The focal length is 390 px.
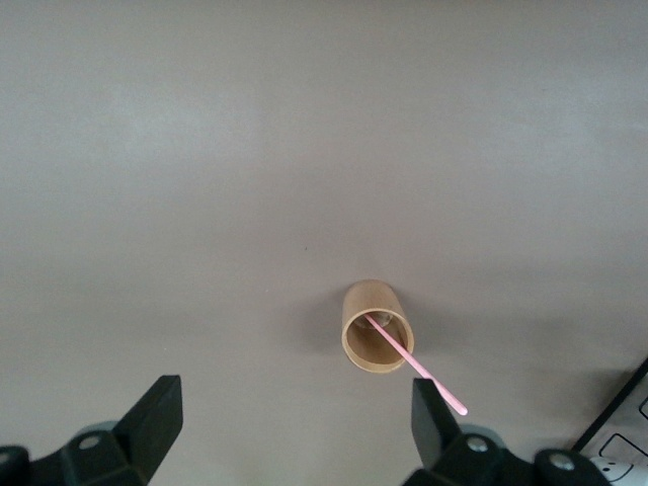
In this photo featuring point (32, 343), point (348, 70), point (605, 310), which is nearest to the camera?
point (348, 70)

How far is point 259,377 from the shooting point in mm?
594

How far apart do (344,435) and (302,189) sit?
1.255 ft

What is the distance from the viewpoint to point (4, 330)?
60.0 cm

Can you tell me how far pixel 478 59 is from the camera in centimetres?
50.0

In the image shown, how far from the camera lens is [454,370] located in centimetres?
57.7

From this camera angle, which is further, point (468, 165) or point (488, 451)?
point (468, 165)

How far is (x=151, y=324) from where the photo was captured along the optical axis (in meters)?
0.59

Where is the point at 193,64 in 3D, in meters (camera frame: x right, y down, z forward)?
(-0.176, -0.240, 0.518)

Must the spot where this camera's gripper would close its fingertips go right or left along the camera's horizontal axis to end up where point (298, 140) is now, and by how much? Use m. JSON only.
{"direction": "left", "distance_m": 0.027}

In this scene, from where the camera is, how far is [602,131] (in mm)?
508

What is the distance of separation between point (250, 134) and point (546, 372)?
544 mm

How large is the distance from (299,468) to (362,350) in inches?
10.97

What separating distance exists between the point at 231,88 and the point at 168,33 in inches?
4.24

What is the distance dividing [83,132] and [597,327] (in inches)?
30.59

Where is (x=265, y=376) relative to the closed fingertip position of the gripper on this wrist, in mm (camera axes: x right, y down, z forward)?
(-81, 140, 429)

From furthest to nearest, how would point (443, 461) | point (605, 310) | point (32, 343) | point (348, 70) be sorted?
point (32, 343)
point (605, 310)
point (348, 70)
point (443, 461)

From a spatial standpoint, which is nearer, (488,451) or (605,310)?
(488,451)

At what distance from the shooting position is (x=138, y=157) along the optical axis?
544 mm

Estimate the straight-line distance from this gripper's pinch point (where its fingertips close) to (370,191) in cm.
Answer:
40.2

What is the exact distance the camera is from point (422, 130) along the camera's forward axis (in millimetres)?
519

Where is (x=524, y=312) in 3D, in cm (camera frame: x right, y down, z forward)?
(28.3, 9.7, 55.6)

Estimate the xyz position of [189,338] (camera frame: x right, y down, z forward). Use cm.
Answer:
(-20.6, 14.2, 58.8)

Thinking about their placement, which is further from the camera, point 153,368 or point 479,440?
point 153,368

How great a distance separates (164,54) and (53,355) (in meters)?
0.48

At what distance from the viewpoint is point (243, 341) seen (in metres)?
0.58

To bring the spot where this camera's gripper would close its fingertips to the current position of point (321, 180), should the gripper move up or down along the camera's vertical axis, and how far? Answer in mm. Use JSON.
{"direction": "up", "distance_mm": 147}
